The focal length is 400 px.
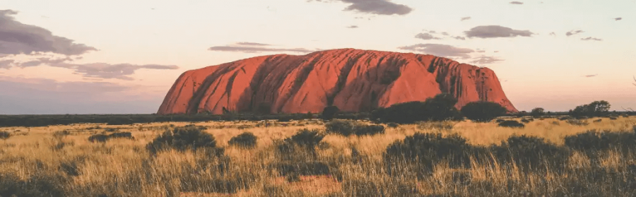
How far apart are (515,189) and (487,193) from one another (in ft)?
1.76

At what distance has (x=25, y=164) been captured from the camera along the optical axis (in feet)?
36.6

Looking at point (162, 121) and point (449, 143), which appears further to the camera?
point (162, 121)

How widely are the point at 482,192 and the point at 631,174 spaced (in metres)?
2.85

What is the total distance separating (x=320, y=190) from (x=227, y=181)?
6.84ft

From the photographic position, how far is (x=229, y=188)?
7.33m

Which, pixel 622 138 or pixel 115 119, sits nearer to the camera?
pixel 622 138

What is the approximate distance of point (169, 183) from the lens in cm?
731

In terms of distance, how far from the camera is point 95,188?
7305 millimetres

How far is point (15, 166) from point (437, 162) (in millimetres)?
10639

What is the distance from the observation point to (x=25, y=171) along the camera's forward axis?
31.1 ft

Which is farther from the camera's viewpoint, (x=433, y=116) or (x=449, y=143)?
(x=433, y=116)

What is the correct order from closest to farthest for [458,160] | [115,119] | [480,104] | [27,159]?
[458,160] → [27,159] → [480,104] → [115,119]

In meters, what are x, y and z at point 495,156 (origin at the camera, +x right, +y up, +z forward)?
(4.27, -1.40, 9.58)

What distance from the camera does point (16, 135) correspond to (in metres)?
27.7

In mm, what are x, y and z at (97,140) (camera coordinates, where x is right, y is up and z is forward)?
(-11122, -2100, 20016)

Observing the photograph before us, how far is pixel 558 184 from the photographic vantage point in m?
6.18

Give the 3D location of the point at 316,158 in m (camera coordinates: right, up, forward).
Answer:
(-0.05, -1.67, 11.04)

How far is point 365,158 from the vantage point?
32.2 feet

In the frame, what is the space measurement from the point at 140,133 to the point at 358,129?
15.0 metres

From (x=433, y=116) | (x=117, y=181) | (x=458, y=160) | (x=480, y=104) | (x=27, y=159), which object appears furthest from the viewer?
(x=480, y=104)

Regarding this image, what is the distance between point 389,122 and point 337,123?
21650 millimetres

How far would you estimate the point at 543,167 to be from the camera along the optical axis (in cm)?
831
